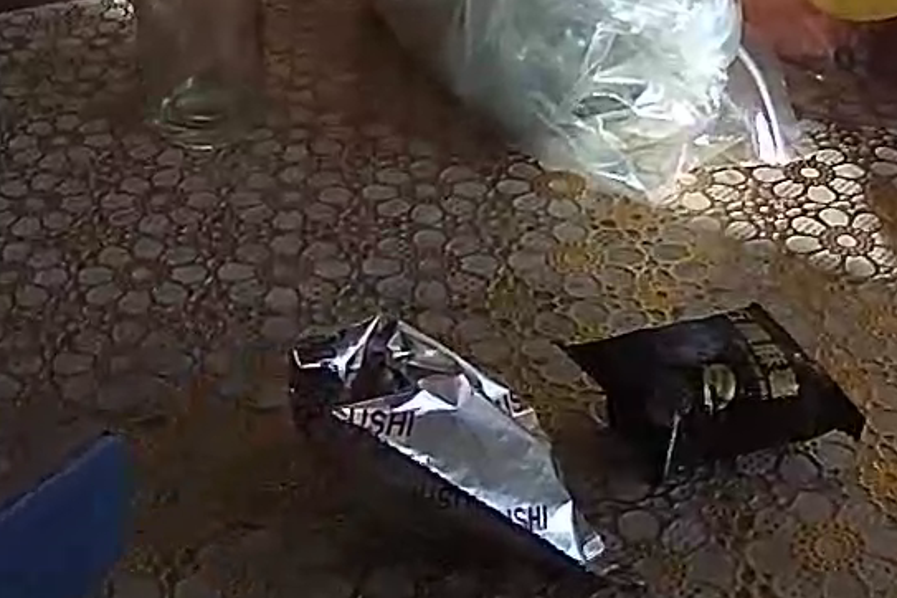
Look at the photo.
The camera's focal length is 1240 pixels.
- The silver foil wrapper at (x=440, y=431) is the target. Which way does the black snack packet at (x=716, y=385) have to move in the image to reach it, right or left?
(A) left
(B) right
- (A) left
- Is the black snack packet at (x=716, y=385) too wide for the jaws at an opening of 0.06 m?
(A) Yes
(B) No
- (B) No
